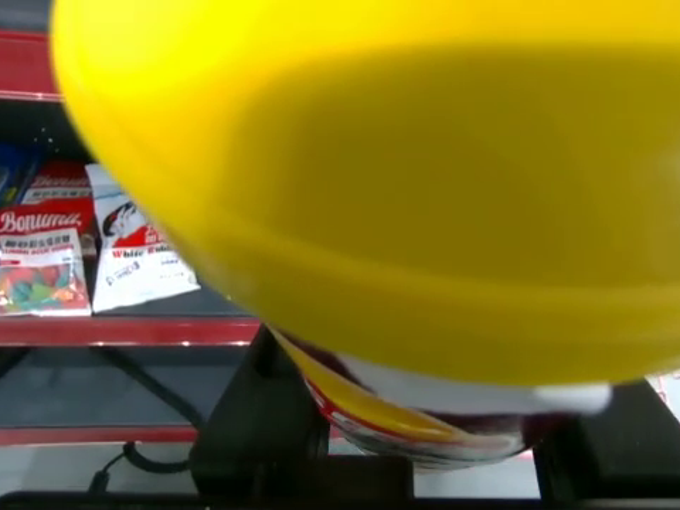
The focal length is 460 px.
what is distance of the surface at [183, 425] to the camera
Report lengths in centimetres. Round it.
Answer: 96 centimetres.
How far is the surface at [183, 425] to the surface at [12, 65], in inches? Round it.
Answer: Just about 32 inches.
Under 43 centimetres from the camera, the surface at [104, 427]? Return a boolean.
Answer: false
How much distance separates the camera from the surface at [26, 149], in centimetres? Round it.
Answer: Roughly 77 centimetres.
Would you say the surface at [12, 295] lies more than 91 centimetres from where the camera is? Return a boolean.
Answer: false
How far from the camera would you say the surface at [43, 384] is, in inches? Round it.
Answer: Approximately 39 inches.
